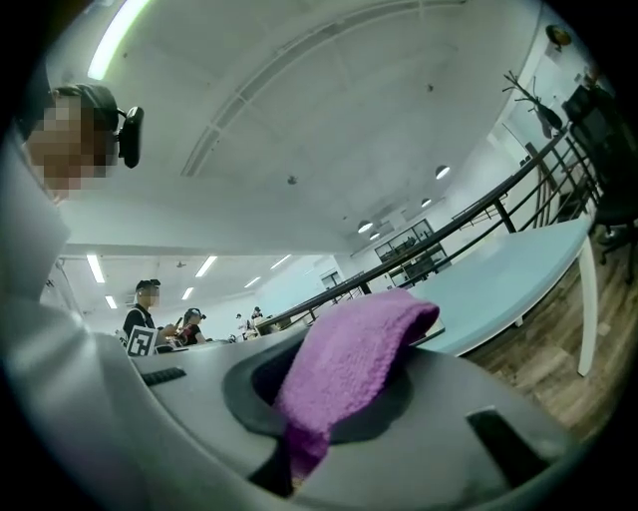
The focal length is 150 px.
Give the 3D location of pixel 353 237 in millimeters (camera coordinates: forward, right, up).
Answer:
(6686, 1514, 683)

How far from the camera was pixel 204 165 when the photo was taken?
1.913m

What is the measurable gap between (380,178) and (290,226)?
312.5 cm

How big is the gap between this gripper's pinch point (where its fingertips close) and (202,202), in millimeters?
2707

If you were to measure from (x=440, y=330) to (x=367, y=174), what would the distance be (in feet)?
14.526

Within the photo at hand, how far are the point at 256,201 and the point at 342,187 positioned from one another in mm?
2396

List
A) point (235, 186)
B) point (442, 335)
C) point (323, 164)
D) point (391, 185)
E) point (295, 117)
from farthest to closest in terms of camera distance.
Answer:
point (391, 185) → point (323, 164) → point (235, 186) → point (295, 117) → point (442, 335)

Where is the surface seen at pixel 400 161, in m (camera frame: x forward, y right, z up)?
(3.758, 2.378, 2.692)

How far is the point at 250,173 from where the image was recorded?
256.0cm

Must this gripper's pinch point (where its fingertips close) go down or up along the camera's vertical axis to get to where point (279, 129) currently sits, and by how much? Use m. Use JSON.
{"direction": "up", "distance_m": 2.072}

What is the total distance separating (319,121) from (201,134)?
1.893m

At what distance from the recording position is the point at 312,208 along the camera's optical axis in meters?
4.386

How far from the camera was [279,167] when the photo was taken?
2749 millimetres

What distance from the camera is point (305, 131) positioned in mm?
2260

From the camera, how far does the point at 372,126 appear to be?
2576 millimetres

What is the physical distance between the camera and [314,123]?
2.169 meters

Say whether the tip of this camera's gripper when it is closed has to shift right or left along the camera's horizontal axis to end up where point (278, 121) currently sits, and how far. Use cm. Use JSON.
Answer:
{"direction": "left", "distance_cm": 64.3}

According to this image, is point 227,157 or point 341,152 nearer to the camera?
point 227,157

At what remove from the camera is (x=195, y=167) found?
1.740 m

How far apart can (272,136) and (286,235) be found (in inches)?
79.87

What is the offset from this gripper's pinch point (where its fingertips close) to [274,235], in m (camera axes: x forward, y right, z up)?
(2.975, -0.944, 0.413)

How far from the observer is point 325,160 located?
3.057 m

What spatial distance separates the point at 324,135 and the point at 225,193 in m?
2.142

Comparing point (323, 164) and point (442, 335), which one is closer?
point (442, 335)

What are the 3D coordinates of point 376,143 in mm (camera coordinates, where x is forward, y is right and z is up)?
(3032, 1353, 2611)

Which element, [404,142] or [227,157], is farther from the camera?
[404,142]

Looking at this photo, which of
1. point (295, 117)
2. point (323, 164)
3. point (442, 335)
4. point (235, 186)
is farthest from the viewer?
point (323, 164)
